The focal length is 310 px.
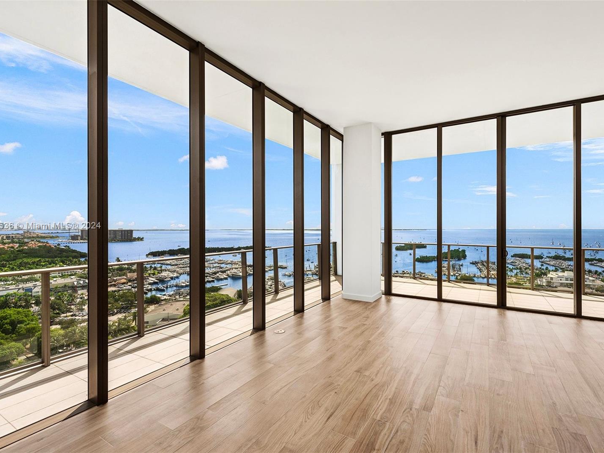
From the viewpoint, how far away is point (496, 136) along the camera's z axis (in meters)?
4.82

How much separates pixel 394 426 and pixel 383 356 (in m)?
1.05

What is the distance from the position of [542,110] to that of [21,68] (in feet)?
20.1

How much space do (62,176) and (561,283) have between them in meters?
6.33

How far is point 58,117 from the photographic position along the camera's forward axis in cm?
272

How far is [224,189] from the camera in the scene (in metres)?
4.62

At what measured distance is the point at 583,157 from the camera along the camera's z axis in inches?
169

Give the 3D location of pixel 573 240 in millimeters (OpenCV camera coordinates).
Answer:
(3837, 197, 4315)

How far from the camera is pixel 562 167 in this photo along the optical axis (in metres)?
4.46

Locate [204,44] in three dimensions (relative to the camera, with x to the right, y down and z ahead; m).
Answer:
(-0.93, -1.73, 2.94)

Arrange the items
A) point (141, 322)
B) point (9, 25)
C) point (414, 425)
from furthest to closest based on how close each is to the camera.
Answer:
point (141, 322) > point (9, 25) > point (414, 425)

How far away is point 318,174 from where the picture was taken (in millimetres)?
5572

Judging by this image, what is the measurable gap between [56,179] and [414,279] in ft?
17.8

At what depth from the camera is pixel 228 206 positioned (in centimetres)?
465

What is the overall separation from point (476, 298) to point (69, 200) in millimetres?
5524

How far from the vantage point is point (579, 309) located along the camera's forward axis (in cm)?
423

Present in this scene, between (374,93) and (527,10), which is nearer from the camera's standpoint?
(527,10)

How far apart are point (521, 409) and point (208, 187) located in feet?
11.2

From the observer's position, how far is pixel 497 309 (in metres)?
4.67

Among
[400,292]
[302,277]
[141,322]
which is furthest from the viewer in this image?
[400,292]

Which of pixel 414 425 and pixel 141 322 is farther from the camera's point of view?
pixel 141 322

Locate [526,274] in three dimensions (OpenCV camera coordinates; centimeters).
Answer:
(350, 75, 478)

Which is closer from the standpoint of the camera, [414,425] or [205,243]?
[414,425]
